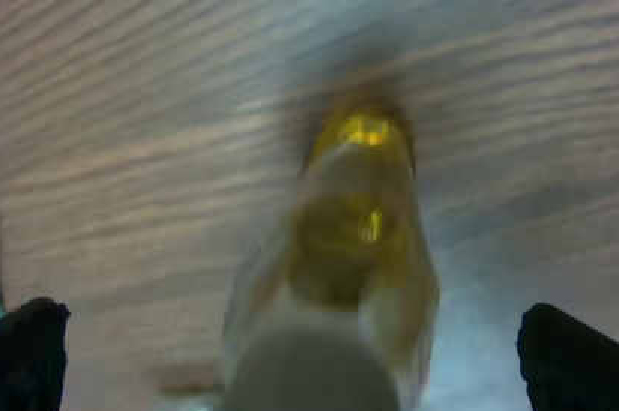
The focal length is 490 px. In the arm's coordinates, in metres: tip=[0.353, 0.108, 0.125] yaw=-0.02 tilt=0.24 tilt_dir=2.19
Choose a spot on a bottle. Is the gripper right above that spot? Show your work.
Bottle: at (328, 327)
Going straight down, the gripper lands at: (347, 157)
Gap right in the image ≈ 0.005 m, after correcting for the viewing angle (in raw pixels, the point is left of the landing spot)
Gap up in the image ≈ 0.007 m, after correcting for the viewing angle (in raw pixels, the point is below the landing spot)
Image right, in the arm's axes = (cos(yaw), sin(yaw)) = (cos(-0.02), sin(-0.02)) = (1.000, -0.020)
Image up, in the arm's axes = (-sin(yaw), cos(yaw)) = (0.020, 1.000)
Move = gap right × image right + gap up × image up = 0.005 × (1.000, -0.020) + 0.007 × (0.020, 1.000) = (0.005, 0.007) m
Target = tip + move = (0.353, 0.108) + (0.005, 0.007) = (0.358, 0.115) m
Length of the move = √(0.005² + 0.007²) = 0.009 m
Lined up (within 0.02 m)? 0.009 < 0.02, so yes
